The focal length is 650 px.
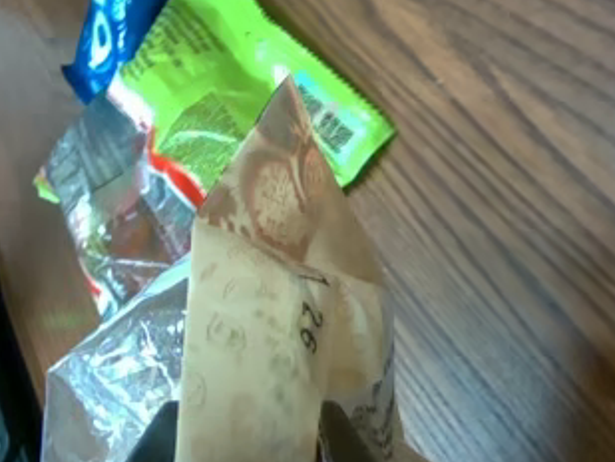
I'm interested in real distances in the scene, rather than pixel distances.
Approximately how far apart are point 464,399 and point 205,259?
0.506 ft

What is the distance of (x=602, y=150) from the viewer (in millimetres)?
182

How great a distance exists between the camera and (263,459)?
0.258 ft

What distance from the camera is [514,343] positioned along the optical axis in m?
0.200

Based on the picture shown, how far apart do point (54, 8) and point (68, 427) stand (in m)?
0.394

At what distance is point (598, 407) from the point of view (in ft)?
0.601

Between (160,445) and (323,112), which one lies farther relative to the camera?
(323,112)

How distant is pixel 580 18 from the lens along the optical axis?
0.185 metres

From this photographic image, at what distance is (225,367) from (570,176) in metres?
0.142

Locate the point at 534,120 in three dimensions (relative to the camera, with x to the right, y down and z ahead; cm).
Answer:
(6.6, -3.3, 19.5)

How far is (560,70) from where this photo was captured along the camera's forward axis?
0.190 meters

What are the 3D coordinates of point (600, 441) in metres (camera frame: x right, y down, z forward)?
(0.078, 0.056, 0.183)

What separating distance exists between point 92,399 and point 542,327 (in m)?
0.129

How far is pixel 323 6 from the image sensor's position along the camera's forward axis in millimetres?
255

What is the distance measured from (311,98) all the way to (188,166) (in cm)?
5.9

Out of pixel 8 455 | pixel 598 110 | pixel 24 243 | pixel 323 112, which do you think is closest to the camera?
pixel 598 110

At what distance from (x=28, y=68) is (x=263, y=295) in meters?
0.466

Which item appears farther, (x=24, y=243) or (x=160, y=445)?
(x=24, y=243)

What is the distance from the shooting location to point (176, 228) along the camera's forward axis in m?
0.271

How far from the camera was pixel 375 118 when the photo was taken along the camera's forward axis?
230 mm

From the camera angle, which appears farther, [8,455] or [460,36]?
[8,455]

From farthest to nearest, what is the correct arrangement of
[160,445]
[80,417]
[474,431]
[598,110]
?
[474,431] > [598,110] > [80,417] > [160,445]

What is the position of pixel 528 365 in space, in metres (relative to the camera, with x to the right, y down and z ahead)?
(0.064, 0.039, 0.197)
